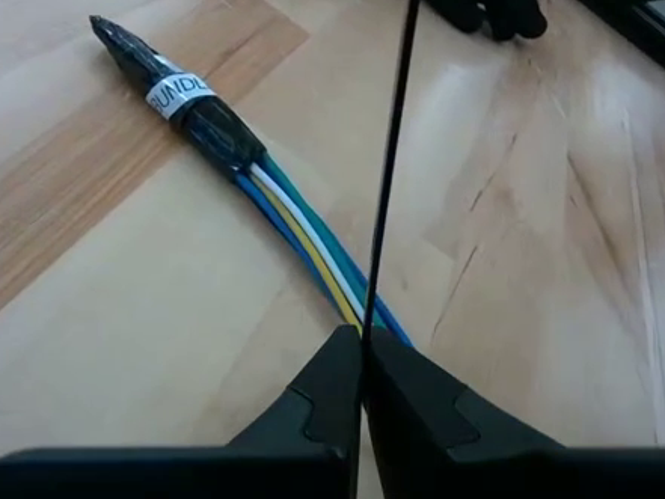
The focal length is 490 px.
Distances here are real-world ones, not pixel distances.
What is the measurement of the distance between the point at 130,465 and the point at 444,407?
0.046 metres

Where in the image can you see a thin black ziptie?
(386, 181)

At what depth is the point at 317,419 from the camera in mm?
63

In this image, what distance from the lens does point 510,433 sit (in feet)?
0.200

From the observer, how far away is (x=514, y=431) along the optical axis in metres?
0.061

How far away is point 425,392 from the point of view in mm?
72

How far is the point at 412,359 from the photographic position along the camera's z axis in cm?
8.5

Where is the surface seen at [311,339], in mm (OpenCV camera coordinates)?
(-6, 26, 140)

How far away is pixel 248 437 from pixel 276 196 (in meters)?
0.099

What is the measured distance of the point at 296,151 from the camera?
178 millimetres

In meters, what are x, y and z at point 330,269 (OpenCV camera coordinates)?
(-0.001, 0.006, 0.146)

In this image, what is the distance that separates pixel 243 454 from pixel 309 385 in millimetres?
41

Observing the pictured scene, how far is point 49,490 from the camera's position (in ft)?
0.111

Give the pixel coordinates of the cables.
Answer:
[282, 211]

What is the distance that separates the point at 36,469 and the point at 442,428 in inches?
1.79

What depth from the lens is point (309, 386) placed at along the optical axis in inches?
2.89
